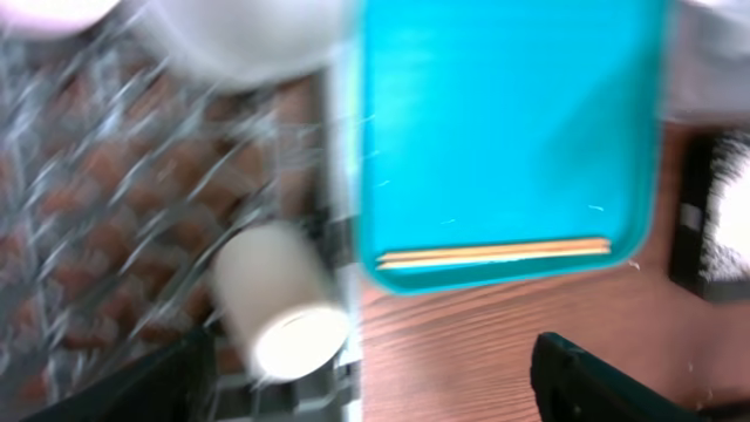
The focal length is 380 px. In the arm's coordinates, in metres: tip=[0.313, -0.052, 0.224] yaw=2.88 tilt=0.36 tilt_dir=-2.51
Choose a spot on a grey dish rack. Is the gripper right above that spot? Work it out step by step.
Grey dish rack: pixel (149, 163)
Spot straight below the gripper: (310, 205)
Gap right in the picture: about -0.115 m
Gap up in the picture: about 0.035 m
Picture right, in the arm's axes = (cos(yaw), sin(yaw)) = (cos(2.88), sin(2.88)) = (-0.966, 0.259)
Picture up, in the arm's axes = (-sin(yaw), cos(yaw)) = (-0.259, -0.966)
Move = gap right * picture right + gap up * picture up = -0.115 * (-0.966, 0.259) + 0.035 * (-0.259, -0.966) = (0.102, -0.064) m
New position = tip + move = (0.313, -0.052) + (0.102, -0.064) = (0.415, -0.116) m
Distance to move = sqrt(0.102^2 + (-0.064)^2) = 0.120 m
Lined up (within 0.02 m)? 0.120 >= 0.02, so no
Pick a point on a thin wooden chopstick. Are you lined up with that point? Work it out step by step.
Thin wooden chopstick: pixel (598, 242)
Spot straight below the gripper: (310, 205)
Gap right in the picture: about 0.292 m
Gap up in the picture: about -0.045 m
Picture right, in the arm's axes = (cos(yaw), sin(yaw)) = (cos(2.88), sin(2.88)) = (-0.966, 0.259)
Picture up, in the arm's axes = (-sin(yaw), cos(yaw)) = (-0.259, -0.966)
Move = gap right * picture right + gap up * picture up = 0.292 * (-0.966, 0.259) + (-0.045) * (-0.259, -0.966) = (-0.270, 0.119) m
New position = tip + move = (0.313, -0.052) + (-0.270, 0.119) = (0.043, 0.067) m
Distance to move = sqrt((-0.270)^2 + 0.119^2) = 0.295 m
Lined up (within 0.02 m)? 0.295 >= 0.02, so no
